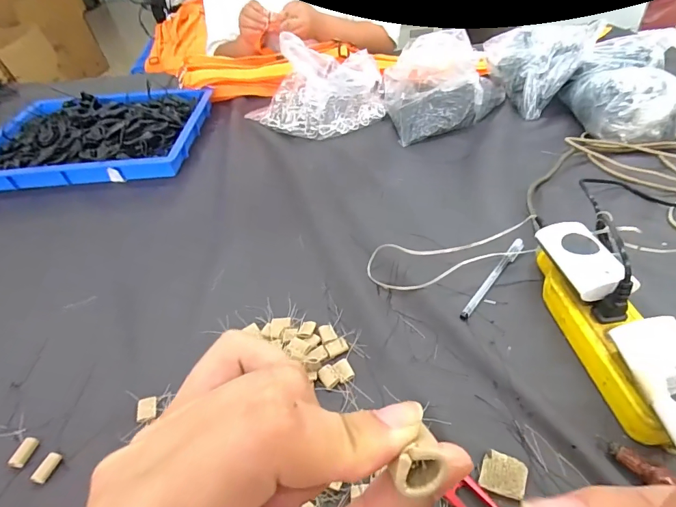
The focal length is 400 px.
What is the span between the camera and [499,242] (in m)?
0.47

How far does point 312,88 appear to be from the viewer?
69.5cm

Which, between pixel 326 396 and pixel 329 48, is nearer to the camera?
pixel 326 396

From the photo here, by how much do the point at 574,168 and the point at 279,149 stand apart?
46.4cm

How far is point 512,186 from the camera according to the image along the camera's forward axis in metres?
0.54

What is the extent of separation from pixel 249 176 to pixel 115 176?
21.7 cm

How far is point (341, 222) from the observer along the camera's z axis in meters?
0.53

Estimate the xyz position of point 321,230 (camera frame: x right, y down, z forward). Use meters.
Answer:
(-0.019, -0.030, 0.524)

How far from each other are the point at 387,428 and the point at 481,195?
1.633 ft

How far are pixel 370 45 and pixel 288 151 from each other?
1.586 feet

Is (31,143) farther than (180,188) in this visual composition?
Yes

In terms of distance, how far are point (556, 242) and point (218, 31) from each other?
1.05m

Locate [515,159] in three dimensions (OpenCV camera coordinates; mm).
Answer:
(270, -143, 588)

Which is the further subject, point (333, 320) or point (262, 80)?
point (262, 80)

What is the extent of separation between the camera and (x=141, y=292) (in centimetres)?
48.4

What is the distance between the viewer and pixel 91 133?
0.73m

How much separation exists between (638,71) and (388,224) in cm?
44.2

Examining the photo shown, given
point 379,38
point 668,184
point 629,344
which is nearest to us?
point 629,344

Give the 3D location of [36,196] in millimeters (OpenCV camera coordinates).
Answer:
(-459, -88, 666)

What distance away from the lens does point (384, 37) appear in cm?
99.8

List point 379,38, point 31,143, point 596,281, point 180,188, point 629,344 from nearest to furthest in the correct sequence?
1. point 629,344
2. point 596,281
3. point 180,188
4. point 31,143
5. point 379,38

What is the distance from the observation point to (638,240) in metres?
0.45

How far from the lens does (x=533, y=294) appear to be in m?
0.41
